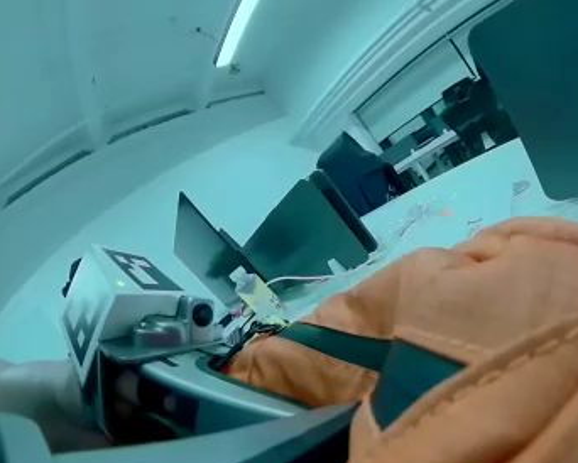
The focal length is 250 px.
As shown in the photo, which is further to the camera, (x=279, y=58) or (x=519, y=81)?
(x=279, y=58)

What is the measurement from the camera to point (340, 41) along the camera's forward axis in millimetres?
3088

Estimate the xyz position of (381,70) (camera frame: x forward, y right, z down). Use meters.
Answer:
(3.053, 1.060, -2.191)

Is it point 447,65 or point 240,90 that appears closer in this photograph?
point 447,65

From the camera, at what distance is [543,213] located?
0.761 feet

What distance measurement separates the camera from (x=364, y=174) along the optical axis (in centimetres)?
125.7

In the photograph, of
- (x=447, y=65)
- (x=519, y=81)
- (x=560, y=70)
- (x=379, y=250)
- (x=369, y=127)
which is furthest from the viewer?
(x=369, y=127)

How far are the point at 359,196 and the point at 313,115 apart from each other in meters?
2.787

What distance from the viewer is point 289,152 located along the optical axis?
13.652ft

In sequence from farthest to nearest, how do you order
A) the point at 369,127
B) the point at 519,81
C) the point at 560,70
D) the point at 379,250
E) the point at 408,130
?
the point at 369,127 > the point at 408,130 > the point at 379,250 > the point at 519,81 > the point at 560,70

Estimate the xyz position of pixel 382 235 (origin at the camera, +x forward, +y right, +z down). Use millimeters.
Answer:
(671, 253, 8)

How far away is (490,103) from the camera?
1.766 meters

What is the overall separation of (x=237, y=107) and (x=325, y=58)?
1.544 metres

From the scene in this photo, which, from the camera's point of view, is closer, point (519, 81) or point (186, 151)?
point (519, 81)

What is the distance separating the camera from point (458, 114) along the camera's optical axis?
6.509ft

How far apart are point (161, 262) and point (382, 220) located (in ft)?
8.917

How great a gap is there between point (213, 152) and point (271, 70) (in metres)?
1.750

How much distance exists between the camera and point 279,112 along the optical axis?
4.429 metres

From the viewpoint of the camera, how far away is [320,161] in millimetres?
1550

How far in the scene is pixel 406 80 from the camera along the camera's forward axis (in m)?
3.112

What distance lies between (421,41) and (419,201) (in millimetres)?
3130

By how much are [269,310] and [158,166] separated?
3.330 metres

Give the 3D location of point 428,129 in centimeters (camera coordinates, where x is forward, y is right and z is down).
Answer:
(311.0, 180.5, -149.2)
